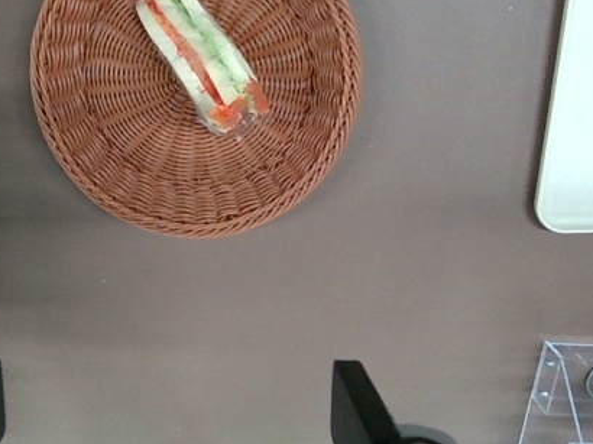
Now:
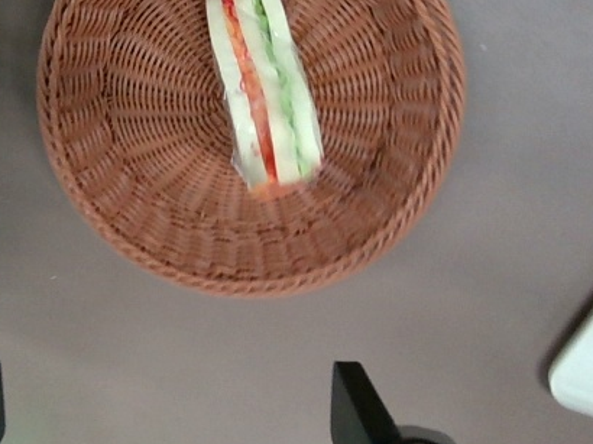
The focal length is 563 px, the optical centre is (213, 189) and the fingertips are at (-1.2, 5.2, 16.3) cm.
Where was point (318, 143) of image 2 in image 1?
[246, 69]
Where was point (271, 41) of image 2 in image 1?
[189, 15]
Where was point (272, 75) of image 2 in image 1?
[197, 37]
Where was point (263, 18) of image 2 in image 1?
[179, 3]
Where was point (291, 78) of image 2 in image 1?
[211, 34]
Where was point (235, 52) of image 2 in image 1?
[167, 34]
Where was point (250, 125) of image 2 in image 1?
[192, 75]
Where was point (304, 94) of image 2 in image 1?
[224, 41]
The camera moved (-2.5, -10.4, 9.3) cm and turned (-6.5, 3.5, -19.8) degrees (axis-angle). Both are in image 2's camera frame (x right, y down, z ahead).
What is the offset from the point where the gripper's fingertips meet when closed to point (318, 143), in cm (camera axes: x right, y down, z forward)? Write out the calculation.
Match in image 1: (246, 69)
Lens distortion: small
With the camera's turn undone = (246, 69) rotated by (6.5, -3.5, 19.8) degrees = (263, 15)
Disparity in y = 15 - 143 = -128 px
Pixels from centre = 15 - 189 = -174 px
Depth = (focal length * move down - pixels from centre * move ahead) / disparity = (563 * (-10.4) - (-174) * 9.3) / (-128) = (-5855.2 - (-1618.2)) / (-128) = -4237 / (-128) = 33.1 cm
Right of the camera = (x - centre x) * depth / focal length = (318 - 213) * 33.1 / 563 = 6.2 cm
Down from the camera = (y - centre y) * depth / focal length = (143 - 189) * 33.1 / 563 = -2.7 cm
From the fingertips = (right, down, depth) - fingertips = (6.2, -2.7, 33.1) - (-1.2, 5.2, 16.3) = (7.4, -7.9, 16.8) cm
Between the fingers? no
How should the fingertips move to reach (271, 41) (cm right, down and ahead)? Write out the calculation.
Match in image 1: (189, 15)
Lens distortion: small
With the camera's turn undone = (189, 15) rotated by (6.5, -3.5, 19.8) degrees = (228, -61)
Disparity in y = -61 - 41 = -102 px
Pixels from centre = -61 - 189 = -250 px
Depth = (focal length * move down - pixels from centre * move ahead) / disparity = (563 * (-10.4) - (-250) * 9.3) / (-102) = (-5855.2 - (-2325)) / (-102) = -3530.2 / (-102) = 34.6 cm
Right of the camera = (x - centre x) * depth / focal length = (271 - 213) * 34.6 / 563 = 3.6 cm
Down from the camera = (y - centre y) * depth / focal length = (41 - 189) * 34.6 / 563 = -9.1 cm
From the fingertips = (right, down, depth) - fingertips = (3.6, -9.1, 34.6) - (-1.2, 5.2, 16.3) = (4.8, -14.3, 18.3) cm
Between the fingers? no
